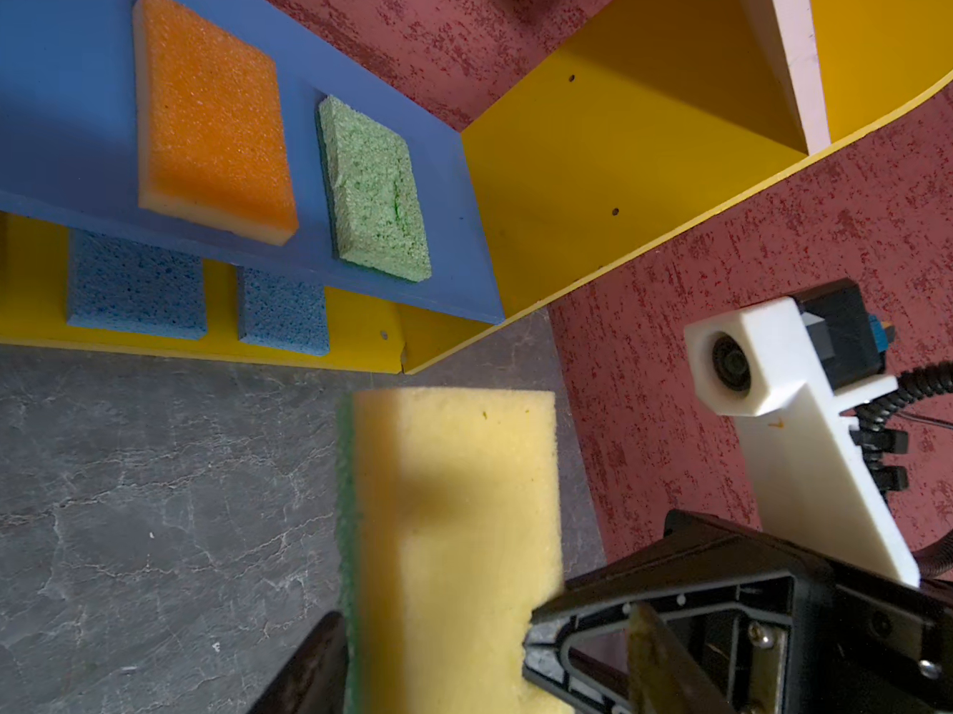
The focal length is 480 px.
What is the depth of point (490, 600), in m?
0.118
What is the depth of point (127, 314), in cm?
31.5
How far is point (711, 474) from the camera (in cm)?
72.6
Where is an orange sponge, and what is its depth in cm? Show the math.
Location: (209, 121)
Opposite edges: (138, 118), (280, 114)
Apparent span = sqrt((280 - 138)^2 + (118 - 114)^2) = 142 px
Actual span ≈ 7.4 cm
Distance = focal length * actual span / apparent span = 480 * 7.4 / 142 = 25.0 cm
